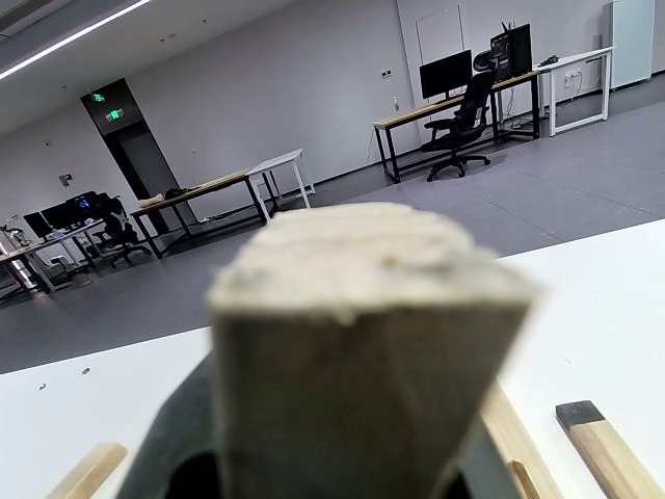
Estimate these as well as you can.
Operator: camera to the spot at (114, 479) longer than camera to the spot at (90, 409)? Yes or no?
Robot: No
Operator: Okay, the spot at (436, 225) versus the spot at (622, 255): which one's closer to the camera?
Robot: The spot at (436, 225)
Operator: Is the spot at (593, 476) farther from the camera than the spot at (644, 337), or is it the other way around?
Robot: The spot at (644, 337)
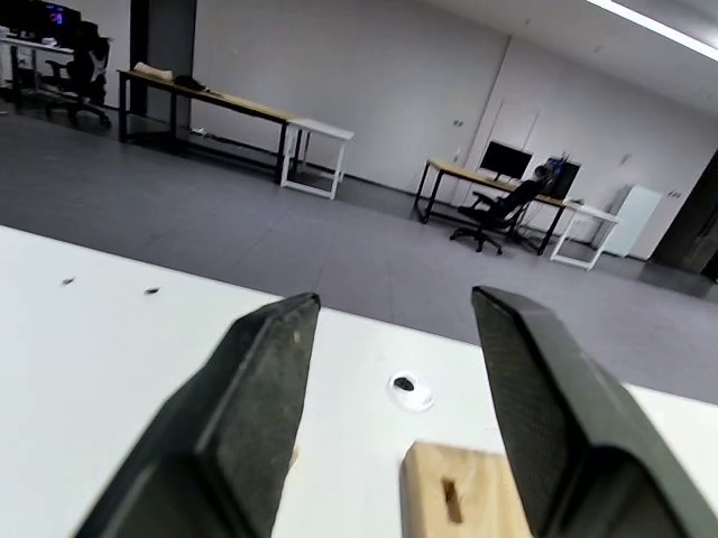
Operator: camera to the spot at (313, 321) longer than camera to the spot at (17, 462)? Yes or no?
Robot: No
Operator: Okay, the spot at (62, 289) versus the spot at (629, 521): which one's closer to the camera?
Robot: The spot at (629, 521)
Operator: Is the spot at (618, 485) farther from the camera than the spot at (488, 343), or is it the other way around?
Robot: The spot at (488, 343)
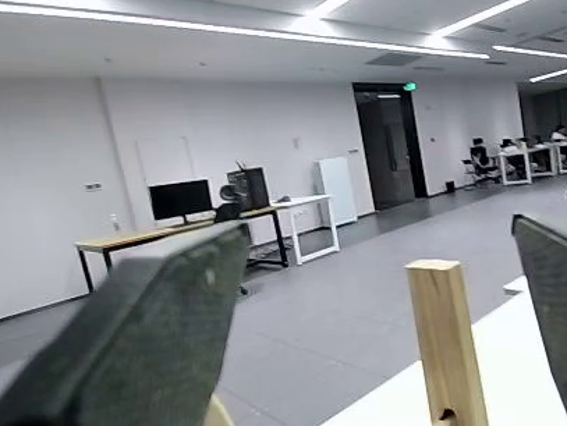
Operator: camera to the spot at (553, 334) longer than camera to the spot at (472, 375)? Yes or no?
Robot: No
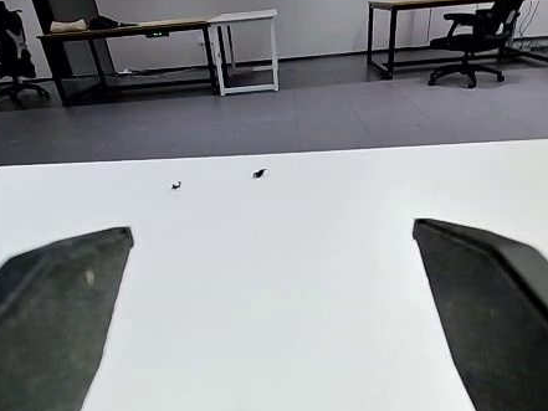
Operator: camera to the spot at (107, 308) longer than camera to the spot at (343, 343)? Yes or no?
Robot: No
